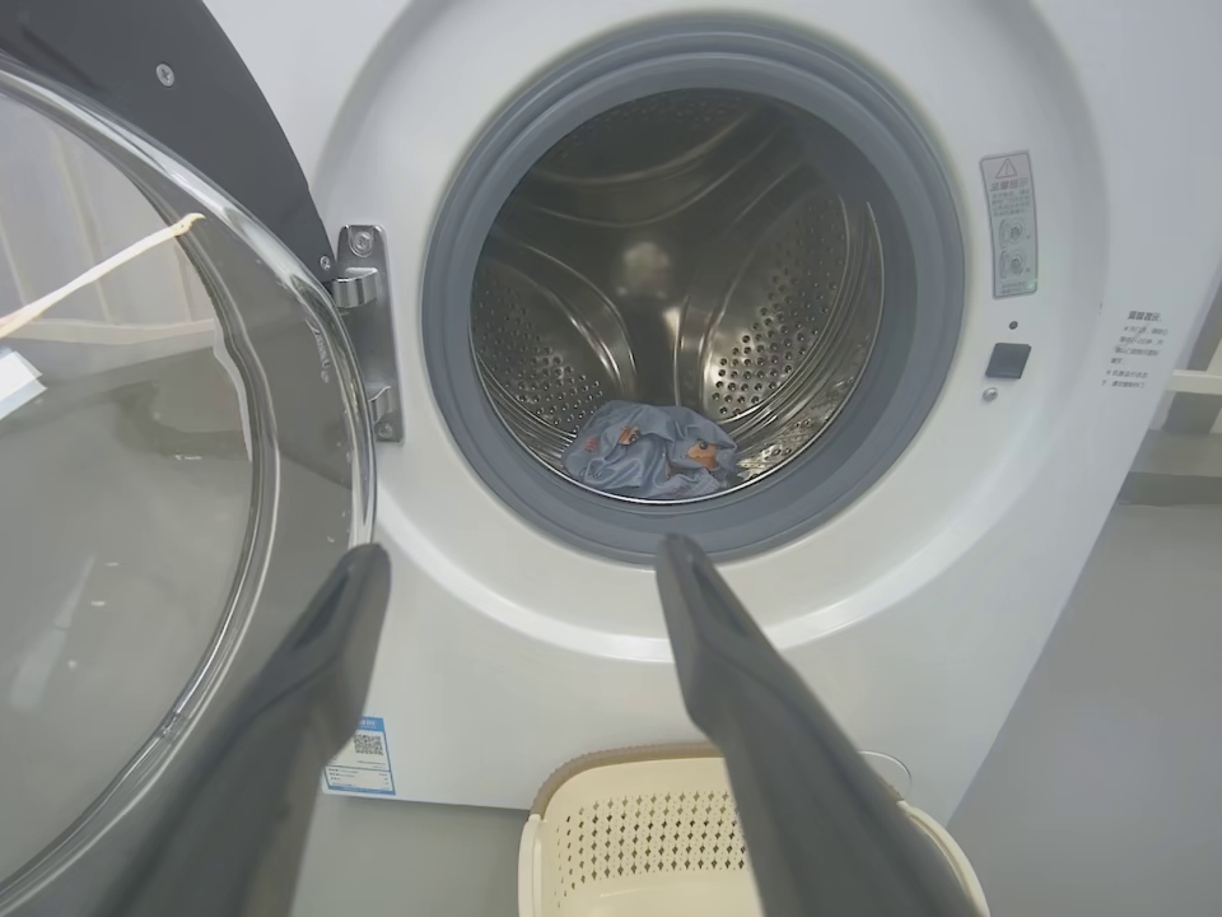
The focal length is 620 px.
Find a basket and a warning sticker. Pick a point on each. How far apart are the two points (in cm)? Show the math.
Basket: pixel (615, 829), depth ≈ 49.2 cm
Warning sticker: pixel (1010, 222), depth ≈ 33.8 cm
Offset in the image plane ≈ 47.8 cm
Depth offset = 49.2 − 33.8 = 15.4 cm
Distance = √(offset in the image plane² + depth offset²) = √(47.8² + 15.4²) = 50.2 cm
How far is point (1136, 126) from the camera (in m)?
0.300
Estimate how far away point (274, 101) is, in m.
0.322
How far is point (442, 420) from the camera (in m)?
0.416
